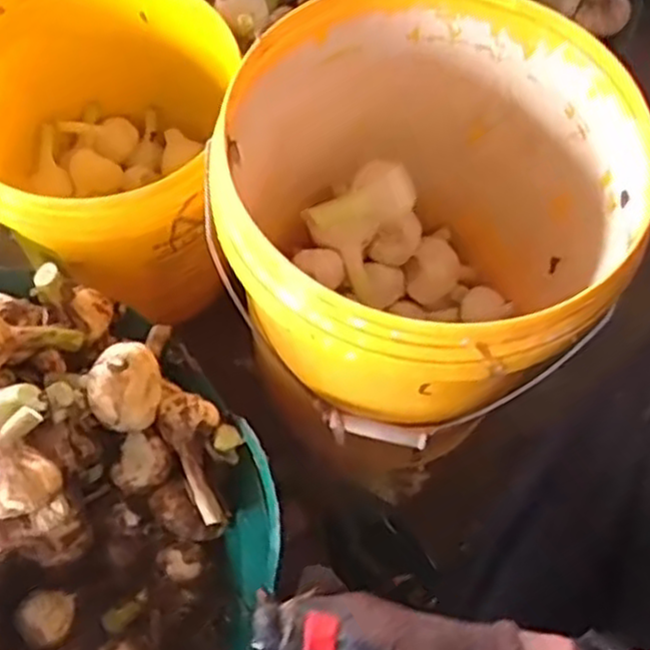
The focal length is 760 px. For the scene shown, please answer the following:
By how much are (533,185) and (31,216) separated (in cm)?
43.0

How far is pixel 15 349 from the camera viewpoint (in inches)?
21.65

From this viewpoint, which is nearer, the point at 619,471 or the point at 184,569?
the point at 619,471

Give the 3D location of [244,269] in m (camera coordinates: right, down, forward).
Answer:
(-0.054, -0.037, 0.507)

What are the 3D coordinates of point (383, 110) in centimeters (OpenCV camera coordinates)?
(5.2, -19.5, 70.0)

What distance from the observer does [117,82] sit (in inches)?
31.38

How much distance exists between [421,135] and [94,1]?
1.091 feet

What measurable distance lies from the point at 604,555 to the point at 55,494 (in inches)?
14.10

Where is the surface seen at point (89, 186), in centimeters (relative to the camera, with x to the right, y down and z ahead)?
(-25.1, -14.7, 80.3)

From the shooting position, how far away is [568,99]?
61.2 cm

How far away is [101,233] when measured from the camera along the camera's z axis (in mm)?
625

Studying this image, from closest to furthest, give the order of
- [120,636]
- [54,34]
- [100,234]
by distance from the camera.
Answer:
[120,636] → [100,234] → [54,34]

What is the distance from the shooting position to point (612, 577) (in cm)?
47.0

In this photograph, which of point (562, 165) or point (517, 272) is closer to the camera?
point (562, 165)

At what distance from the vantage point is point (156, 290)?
2.406ft

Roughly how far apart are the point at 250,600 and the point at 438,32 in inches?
18.58

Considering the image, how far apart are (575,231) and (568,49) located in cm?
14.5

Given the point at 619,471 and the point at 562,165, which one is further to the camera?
the point at 562,165

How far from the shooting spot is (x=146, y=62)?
0.791m

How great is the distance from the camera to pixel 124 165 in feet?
2.822

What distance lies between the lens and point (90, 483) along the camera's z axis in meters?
0.568

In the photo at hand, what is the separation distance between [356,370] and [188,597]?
238 millimetres

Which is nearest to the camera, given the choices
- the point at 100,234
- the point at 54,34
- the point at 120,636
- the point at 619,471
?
the point at 619,471
